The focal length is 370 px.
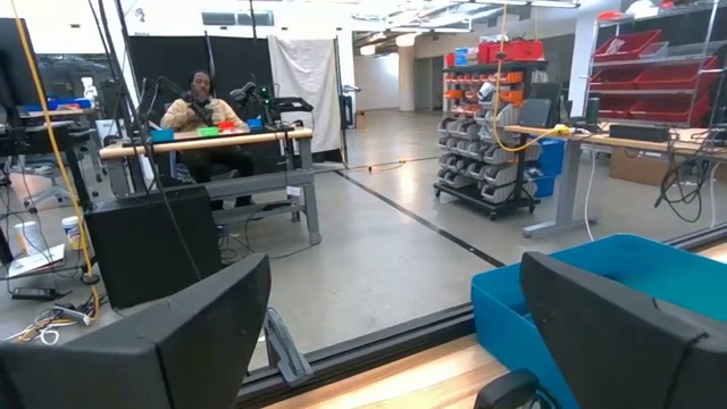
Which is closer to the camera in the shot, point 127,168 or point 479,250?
point 127,168

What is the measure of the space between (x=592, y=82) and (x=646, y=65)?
2.213 ft

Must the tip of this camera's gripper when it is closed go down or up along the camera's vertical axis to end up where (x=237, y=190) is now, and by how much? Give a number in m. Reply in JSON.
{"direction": "up", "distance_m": 0.135}

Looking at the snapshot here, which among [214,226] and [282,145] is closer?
[214,226]

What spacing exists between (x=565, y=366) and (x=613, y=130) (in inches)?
96.95

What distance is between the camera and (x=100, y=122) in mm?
2803

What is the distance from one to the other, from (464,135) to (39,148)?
301.6cm

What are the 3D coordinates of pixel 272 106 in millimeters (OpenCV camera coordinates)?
(-629, -678, 2446)

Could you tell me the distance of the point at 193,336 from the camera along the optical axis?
68 millimetres

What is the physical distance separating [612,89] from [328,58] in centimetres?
376.6

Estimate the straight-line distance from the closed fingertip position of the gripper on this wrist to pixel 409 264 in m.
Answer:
2.38

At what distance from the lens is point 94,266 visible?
2.33m

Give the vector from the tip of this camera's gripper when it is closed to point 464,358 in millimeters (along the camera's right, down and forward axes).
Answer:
(86, 129, 250)

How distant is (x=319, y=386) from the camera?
1.084ft

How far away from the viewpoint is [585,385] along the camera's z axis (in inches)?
3.22

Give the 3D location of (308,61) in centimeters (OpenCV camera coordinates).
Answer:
(-59.4, -149.4, 375.1)

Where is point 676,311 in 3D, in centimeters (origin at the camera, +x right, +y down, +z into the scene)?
(5.8, 2.0, 6.8)

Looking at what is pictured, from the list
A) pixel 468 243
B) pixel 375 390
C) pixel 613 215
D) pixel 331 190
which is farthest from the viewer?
pixel 331 190

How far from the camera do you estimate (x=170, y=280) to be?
2092 millimetres

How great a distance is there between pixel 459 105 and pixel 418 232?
1363mm

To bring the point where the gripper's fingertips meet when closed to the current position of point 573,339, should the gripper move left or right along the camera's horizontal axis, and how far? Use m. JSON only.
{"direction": "right", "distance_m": 0.038}

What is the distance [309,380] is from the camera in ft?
1.09

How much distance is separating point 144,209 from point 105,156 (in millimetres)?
445

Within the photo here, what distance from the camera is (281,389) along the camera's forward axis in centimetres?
32.0

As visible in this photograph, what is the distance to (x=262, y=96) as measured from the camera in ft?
8.04

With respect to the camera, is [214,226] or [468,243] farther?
[468,243]

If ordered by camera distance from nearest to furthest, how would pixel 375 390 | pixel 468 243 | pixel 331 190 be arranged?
pixel 375 390 < pixel 468 243 < pixel 331 190
